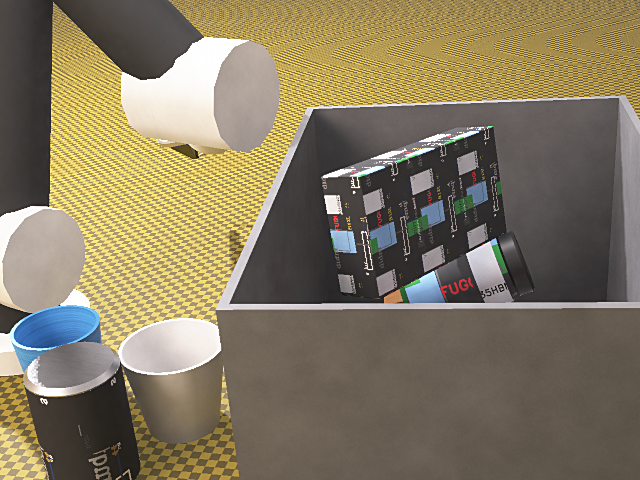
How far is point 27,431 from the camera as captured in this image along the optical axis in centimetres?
83.1

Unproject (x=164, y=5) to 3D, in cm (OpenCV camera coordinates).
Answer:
(-14.4, -21.8, 86.2)

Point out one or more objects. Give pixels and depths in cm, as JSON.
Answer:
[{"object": "box", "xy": [413, 210], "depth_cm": 69.6}, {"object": "jar", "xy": [476, 276], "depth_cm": 77.4}]

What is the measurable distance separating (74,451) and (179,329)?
6.34 inches

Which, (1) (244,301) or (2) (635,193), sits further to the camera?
(2) (635,193)

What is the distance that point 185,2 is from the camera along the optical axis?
269.2cm

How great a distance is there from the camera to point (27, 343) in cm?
80.9

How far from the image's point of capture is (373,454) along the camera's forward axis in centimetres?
58.3

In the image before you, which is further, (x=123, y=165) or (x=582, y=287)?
(x=123, y=165)

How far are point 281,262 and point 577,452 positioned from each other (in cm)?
27.1

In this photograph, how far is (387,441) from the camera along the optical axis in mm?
577

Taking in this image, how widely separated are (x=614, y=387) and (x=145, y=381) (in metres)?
0.39

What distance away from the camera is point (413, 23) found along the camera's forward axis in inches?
87.13

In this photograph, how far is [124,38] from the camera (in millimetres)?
849

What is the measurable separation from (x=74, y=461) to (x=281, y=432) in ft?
0.70

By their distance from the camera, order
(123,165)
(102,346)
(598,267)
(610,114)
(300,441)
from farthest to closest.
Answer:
1. (123,165)
2. (598,267)
3. (610,114)
4. (102,346)
5. (300,441)

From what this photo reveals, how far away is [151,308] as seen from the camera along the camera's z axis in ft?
3.35

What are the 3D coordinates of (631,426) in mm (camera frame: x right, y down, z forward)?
(184, 110, 550)
